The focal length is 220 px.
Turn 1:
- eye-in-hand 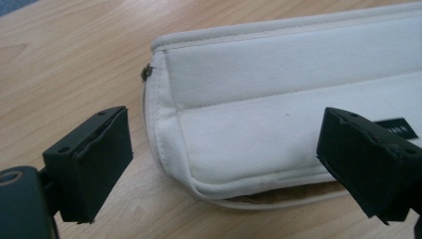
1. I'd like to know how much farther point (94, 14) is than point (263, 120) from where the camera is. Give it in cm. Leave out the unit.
5.8
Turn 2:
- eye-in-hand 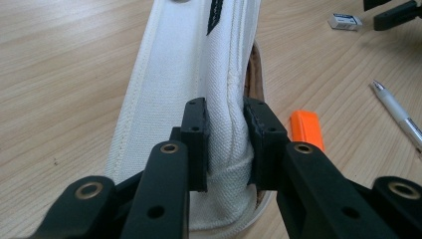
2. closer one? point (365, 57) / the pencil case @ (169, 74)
pencil case @ (169, 74)
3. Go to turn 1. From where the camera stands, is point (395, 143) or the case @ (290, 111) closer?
point (395, 143)
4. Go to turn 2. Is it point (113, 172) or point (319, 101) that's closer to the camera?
point (113, 172)
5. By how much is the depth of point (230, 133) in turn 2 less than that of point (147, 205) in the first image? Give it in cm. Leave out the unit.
4.4
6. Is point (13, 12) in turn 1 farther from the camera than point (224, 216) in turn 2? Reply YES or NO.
YES.
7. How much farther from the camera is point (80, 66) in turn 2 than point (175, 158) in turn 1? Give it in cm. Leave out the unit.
8.7
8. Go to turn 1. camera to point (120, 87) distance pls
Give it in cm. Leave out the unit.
16.3
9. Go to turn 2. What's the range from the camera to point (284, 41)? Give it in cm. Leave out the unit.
26.4
